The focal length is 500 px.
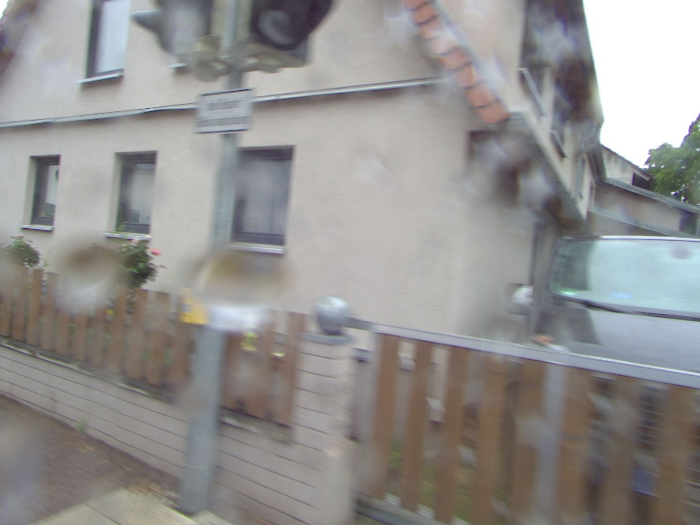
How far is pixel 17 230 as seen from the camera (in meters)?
7.11

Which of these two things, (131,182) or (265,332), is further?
(131,182)

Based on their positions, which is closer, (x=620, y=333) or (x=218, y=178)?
(x=620, y=333)

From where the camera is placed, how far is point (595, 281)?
240cm

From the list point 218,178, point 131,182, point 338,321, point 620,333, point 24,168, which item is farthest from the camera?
point 24,168

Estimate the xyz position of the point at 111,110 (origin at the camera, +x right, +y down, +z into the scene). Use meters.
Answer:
(-3.07, -1.87, 6.34)

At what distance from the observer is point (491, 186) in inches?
183

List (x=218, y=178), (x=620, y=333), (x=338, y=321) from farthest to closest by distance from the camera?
(x=218, y=178)
(x=338, y=321)
(x=620, y=333)

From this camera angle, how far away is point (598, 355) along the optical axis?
2334 millimetres

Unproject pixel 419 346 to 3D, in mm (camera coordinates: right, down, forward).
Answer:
(559, 654, 4021)

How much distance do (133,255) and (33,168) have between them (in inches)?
145

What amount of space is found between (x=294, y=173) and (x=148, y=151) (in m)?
2.14

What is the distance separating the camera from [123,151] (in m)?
6.02

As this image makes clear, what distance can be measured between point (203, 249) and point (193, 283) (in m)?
0.37

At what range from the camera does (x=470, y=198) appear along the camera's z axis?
412 cm

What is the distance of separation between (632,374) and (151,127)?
547cm

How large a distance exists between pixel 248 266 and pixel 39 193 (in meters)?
4.24

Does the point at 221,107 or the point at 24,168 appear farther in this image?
the point at 24,168

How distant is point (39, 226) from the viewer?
7012mm

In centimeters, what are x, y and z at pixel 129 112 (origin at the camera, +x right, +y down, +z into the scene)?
(-276, -180, 616)

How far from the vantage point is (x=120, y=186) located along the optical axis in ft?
20.5

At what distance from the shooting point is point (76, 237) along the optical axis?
6.40 meters

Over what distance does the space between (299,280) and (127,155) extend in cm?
305
